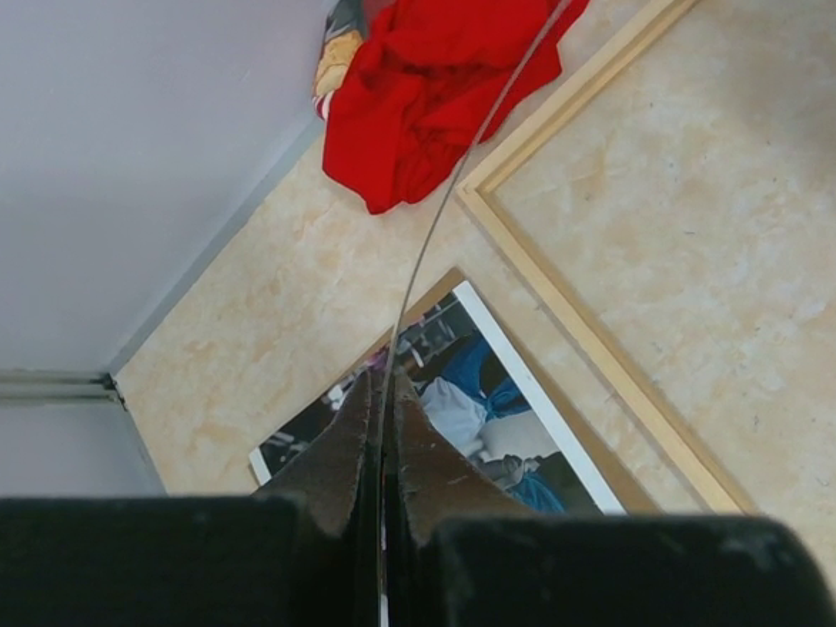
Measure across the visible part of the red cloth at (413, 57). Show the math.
Real size ≈ 12.7 cm
Opposite edges: (371, 30), (491, 107)
Apparent size = √((491 − 371)² + (107 − 30)²) = 143 px
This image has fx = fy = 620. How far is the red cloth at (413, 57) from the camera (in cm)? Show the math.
Distance from the camera = focal length × real size ÷ apparent size = 620 × 12.7 ÷ 143 = 55.1 cm
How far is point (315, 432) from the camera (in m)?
0.098
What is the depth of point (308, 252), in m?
0.649
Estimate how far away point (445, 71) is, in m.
0.550
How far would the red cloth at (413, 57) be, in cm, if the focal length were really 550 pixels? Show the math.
Distance from the camera = focal length × real size ÷ apparent size = 550 × 12.7 ÷ 143 = 48.8 cm
